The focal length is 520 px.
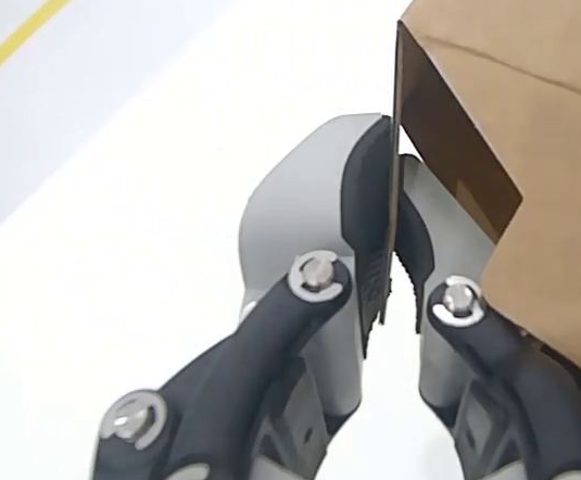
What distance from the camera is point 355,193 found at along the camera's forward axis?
0.101m

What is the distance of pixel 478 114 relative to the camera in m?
0.080

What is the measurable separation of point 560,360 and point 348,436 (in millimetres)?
266

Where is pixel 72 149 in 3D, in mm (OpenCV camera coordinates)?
(-643, -271, 1635)

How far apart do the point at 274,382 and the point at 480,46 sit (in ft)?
0.211

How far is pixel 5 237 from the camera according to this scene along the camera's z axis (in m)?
0.514

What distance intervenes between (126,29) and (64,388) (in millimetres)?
1506

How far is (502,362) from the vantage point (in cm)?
7.3

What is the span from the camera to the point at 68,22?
1833 mm

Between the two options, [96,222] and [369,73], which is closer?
[369,73]

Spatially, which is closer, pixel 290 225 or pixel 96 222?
pixel 290 225

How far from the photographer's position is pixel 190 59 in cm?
47.4

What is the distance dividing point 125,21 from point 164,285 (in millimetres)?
1541

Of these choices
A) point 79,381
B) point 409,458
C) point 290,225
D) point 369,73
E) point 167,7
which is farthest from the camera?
point 167,7

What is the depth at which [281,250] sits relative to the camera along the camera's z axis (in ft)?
0.326

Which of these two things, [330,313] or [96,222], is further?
[96,222]

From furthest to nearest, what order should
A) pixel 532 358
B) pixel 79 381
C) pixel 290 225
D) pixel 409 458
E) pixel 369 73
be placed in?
1. pixel 79 381
2. pixel 369 73
3. pixel 409 458
4. pixel 290 225
5. pixel 532 358

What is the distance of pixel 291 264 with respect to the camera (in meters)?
0.097

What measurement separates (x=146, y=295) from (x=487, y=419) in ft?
1.221

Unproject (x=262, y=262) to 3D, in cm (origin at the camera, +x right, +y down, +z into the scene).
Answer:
(-0.5, 0.4, 9.9)

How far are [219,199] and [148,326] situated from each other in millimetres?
105

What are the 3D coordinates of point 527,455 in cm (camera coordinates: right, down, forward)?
(3.0, 2.7, 6.5)

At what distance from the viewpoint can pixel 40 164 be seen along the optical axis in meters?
1.687
